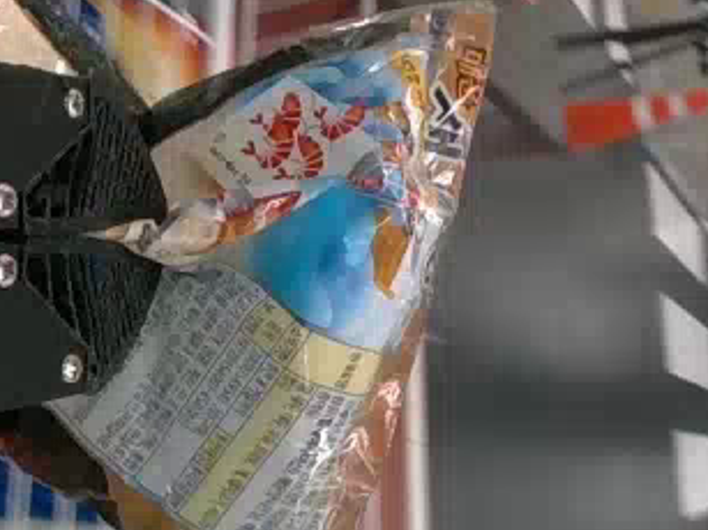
Q1. how far is it the spot at pixel (291,321) to the spot at pixel (208,266)
(in cm)
A1. 1.8 centimeters.

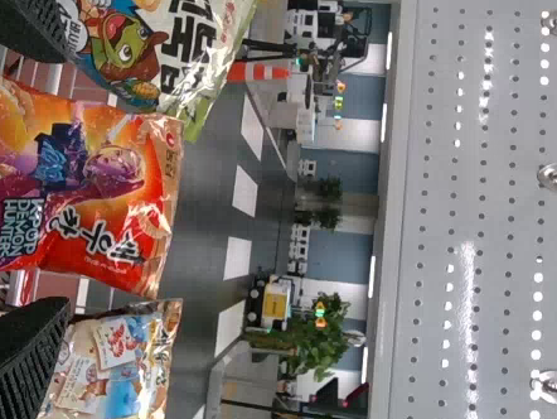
Q2. how far is it the spot at pixel (412,149) to the spot at pixel (422,275)
(in cm)
A2. 11.2 centimeters.

